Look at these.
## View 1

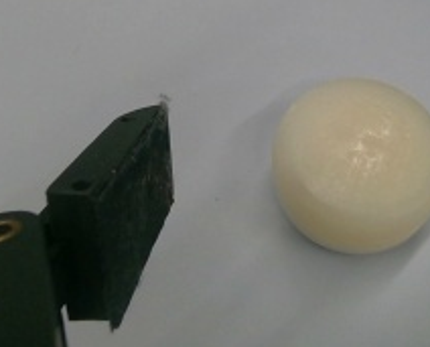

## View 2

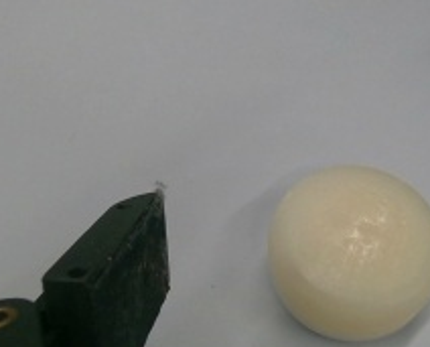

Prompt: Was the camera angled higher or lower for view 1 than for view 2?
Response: lower

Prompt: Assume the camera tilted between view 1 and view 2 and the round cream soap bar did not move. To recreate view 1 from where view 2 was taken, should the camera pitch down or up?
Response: down

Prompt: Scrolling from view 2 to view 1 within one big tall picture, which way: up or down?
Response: down

